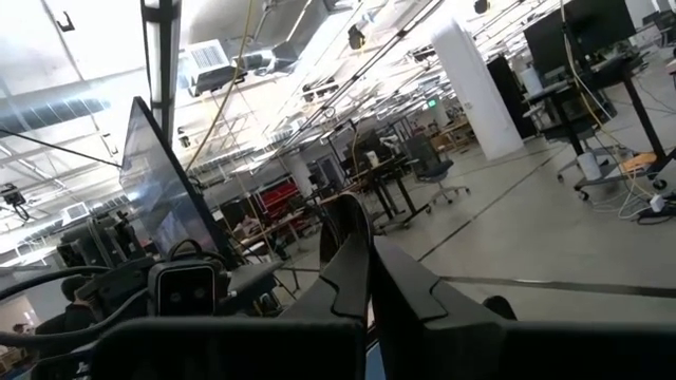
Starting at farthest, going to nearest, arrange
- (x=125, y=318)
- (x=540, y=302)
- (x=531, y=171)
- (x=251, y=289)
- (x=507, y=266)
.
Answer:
(x=531, y=171), (x=507, y=266), (x=540, y=302), (x=251, y=289), (x=125, y=318)

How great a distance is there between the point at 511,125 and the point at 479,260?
3.639 meters

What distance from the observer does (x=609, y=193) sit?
2.798 m

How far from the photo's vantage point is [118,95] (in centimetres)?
321.8

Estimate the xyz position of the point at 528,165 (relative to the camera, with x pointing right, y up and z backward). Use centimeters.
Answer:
(267.3, 36.3, -478.8)

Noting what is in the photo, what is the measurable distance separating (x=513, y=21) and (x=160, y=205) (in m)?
5.846

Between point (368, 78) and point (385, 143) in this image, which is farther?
point (368, 78)

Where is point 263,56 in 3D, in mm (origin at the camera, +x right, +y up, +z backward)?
(-901, 1631, -4147)

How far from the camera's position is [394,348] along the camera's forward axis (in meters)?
0.076

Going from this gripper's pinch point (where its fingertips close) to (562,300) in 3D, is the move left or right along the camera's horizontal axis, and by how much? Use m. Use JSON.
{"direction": "right", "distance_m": 1.237}

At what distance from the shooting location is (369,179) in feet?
16.049

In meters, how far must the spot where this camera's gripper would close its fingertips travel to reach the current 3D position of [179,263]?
0.226

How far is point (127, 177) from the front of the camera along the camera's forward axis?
121.8 cm

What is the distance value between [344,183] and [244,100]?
2015 millimetres

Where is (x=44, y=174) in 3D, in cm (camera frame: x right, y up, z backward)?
(-345.9, 19.3, -401.5)

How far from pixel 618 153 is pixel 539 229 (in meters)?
0.955

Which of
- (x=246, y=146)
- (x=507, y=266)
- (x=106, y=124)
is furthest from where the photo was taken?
(x=246, y=146)

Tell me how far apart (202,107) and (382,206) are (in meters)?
3.028

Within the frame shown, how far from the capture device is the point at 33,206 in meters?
4.078

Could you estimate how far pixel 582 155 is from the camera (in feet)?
9.634

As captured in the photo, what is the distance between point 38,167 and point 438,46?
578.7 centimetres

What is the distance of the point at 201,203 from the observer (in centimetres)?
80.7

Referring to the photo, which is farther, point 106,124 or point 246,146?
point 246,146

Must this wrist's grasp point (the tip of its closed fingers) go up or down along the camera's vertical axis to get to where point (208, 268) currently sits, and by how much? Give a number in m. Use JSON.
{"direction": "down", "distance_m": 0.046}

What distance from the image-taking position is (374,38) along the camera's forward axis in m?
5.354

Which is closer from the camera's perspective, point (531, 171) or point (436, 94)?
point (531, 171)

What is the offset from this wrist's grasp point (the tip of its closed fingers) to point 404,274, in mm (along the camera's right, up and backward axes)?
(4, 0, 33)
